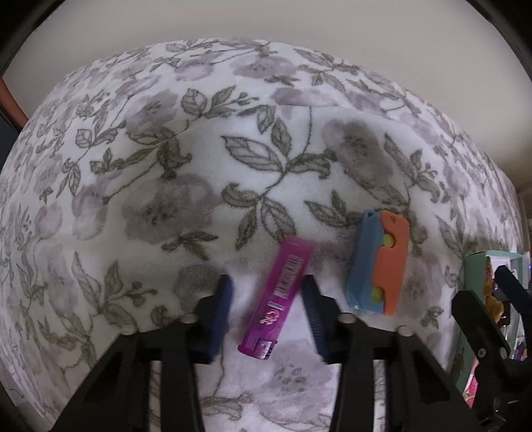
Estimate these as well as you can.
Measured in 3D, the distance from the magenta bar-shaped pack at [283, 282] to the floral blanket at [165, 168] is 12.3 centimeters.
